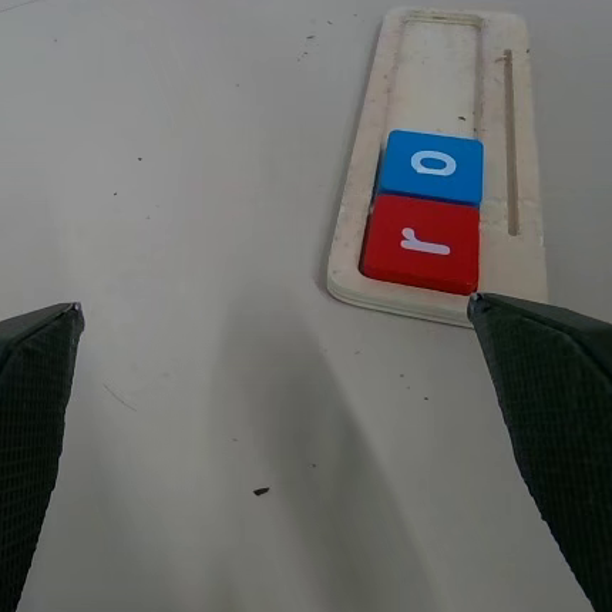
Determine the physical width of the blue tile.
around 3.1 centimeters

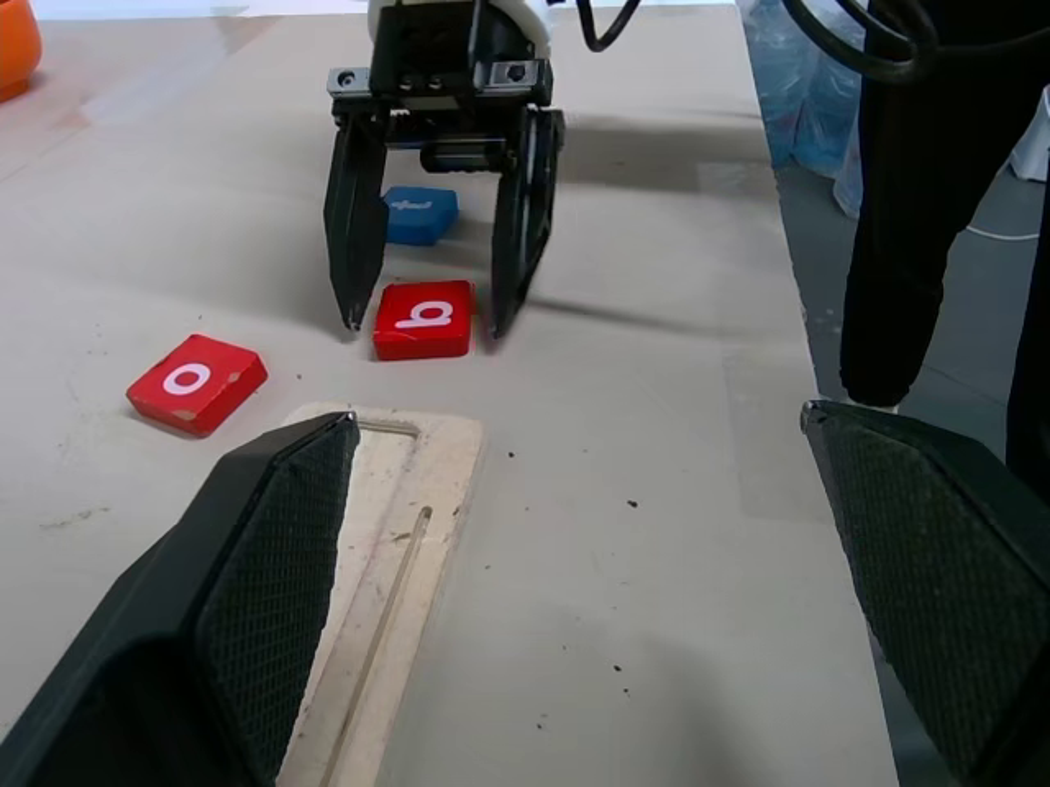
Determine the physical width of the red letter block at pixel (x=205, y=376).
around 3.2 centimeters

